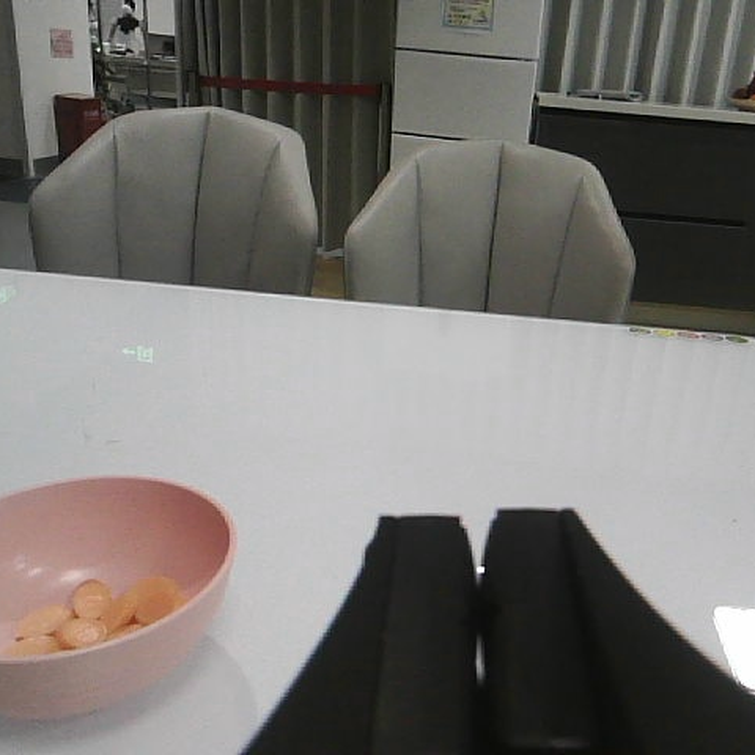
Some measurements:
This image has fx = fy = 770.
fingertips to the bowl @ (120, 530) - 0.325 m
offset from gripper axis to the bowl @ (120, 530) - 0.173 m left, 0.145 m down
